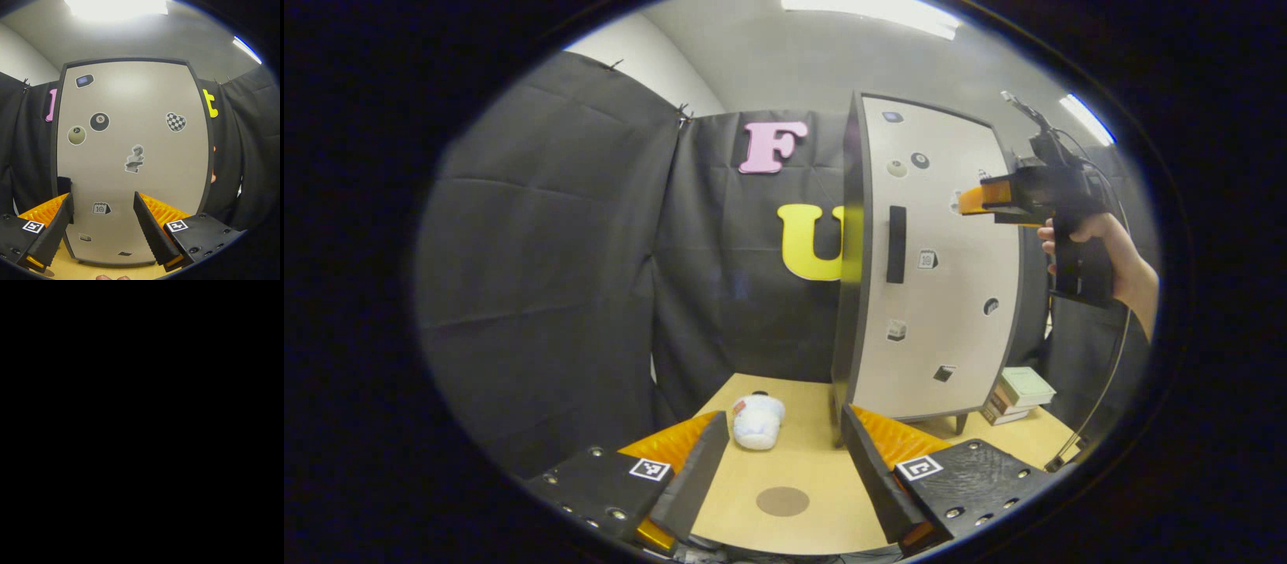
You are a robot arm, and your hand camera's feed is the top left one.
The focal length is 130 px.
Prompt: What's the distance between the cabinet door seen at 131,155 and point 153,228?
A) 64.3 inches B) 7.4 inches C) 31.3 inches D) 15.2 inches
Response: B

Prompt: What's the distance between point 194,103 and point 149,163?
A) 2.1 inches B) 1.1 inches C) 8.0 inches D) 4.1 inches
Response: C

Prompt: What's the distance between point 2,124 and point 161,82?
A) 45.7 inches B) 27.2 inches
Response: A

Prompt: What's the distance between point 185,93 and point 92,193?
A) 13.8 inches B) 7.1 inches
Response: A

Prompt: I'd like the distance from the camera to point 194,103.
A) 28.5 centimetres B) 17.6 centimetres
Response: A

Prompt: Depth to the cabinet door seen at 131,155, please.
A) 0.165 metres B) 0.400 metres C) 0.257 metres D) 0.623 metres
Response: C

